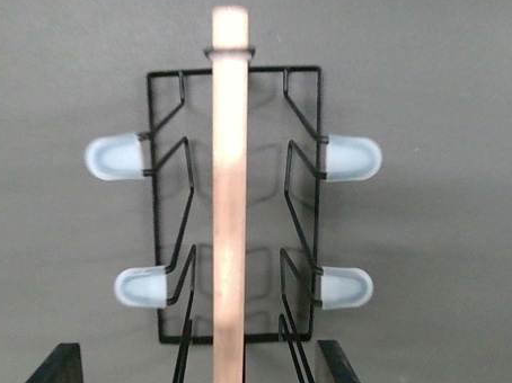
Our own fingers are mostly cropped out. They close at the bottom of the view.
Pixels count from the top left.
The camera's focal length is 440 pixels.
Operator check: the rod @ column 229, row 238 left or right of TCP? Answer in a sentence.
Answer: To reach the rod @ column 229, row 238, the hand has to go right.
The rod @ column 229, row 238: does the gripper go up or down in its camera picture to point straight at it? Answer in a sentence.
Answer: In the camera picture, the vertical way to aim at the rod @ column 229, row 238 is up.
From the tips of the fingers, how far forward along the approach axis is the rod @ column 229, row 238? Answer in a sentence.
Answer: The rod @ column 229, row 238 lies ahead of the gripper tips, along the gripper axis, by 0.7 inches.
